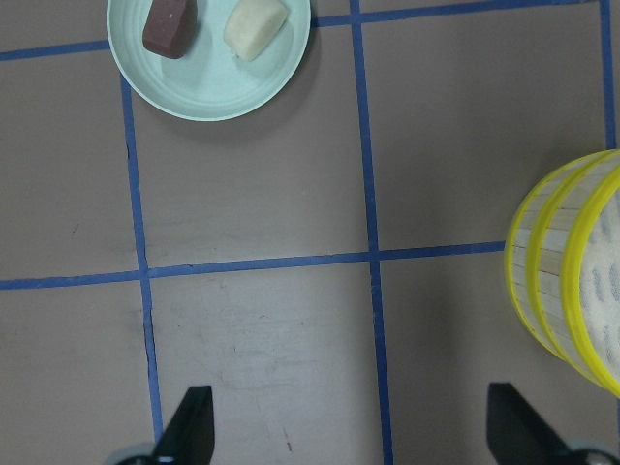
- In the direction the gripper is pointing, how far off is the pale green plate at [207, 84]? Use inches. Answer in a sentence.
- Only counting the approach direction, the pale green plate at [207, 84] is forward of the fingertip plane by 12.3 in.
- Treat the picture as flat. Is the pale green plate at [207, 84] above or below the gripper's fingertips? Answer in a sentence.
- In the picture, the pale green plate at [207, 84] is above the gripper's fingertips.
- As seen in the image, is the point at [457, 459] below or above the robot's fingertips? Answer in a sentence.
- The point at [457, 459] appears below the robot's fingertips in the image.
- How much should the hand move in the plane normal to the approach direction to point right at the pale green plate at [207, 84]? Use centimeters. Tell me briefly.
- It's 11.9 cm to the left and 17.7 cm up.
